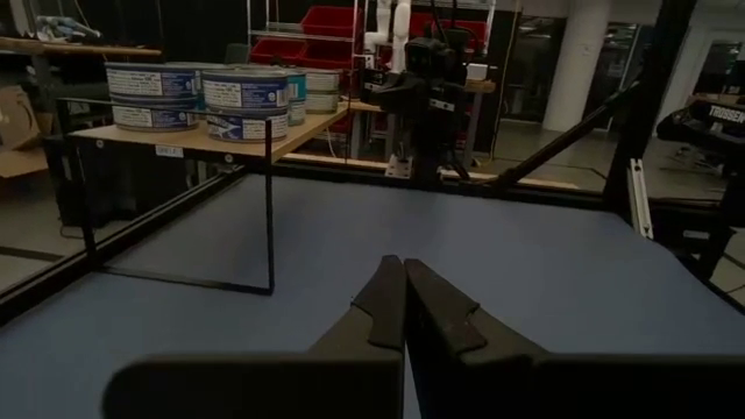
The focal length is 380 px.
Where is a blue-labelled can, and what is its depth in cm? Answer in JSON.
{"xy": [241, 128], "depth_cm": 37.3}
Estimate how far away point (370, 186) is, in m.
0.757
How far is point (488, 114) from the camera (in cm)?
400.9
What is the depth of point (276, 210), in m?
0.605
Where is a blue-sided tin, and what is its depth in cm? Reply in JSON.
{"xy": [137, 80], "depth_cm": 37.3}
